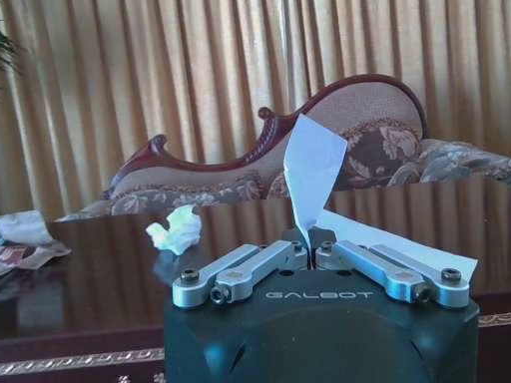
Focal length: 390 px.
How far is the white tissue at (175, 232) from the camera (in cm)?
57.8
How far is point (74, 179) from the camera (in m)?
2.564
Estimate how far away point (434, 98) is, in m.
2.537
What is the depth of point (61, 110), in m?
2.509
